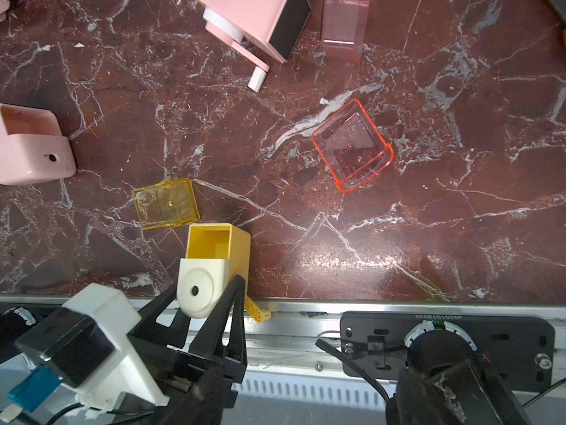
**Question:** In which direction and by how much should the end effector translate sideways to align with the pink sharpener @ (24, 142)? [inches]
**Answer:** About 12.6 in left, I think.

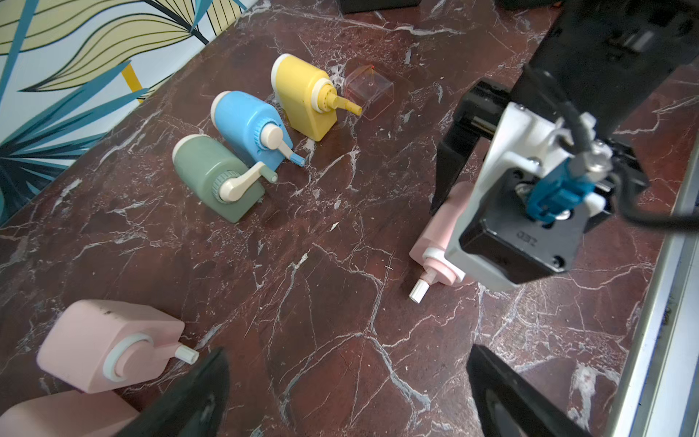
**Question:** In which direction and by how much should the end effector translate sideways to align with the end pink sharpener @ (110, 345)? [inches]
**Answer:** About 7.7 in left, I think.

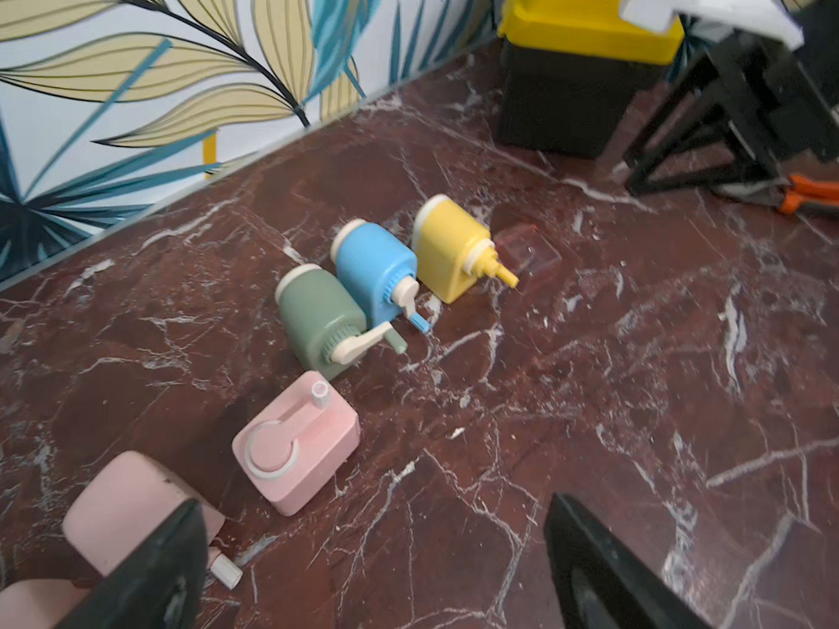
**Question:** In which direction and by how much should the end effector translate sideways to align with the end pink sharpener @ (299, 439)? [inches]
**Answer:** About 2.1 in left, I think.

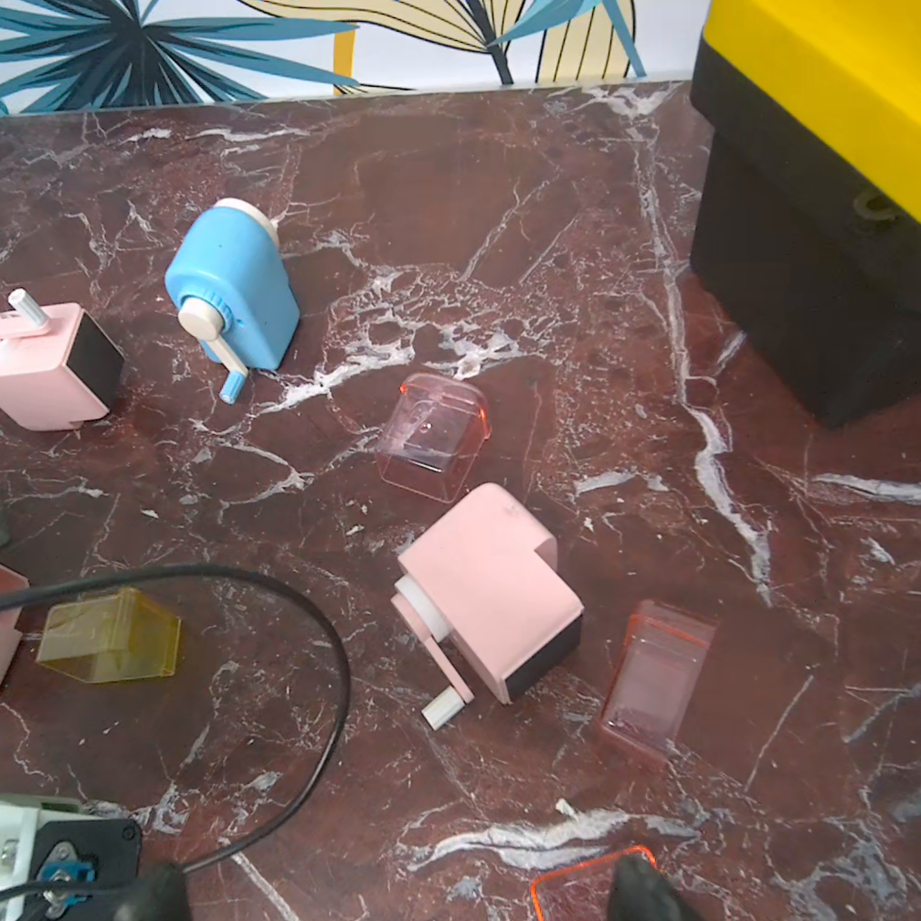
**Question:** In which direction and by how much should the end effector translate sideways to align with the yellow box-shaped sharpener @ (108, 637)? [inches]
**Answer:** About 5.9 in left, I think.

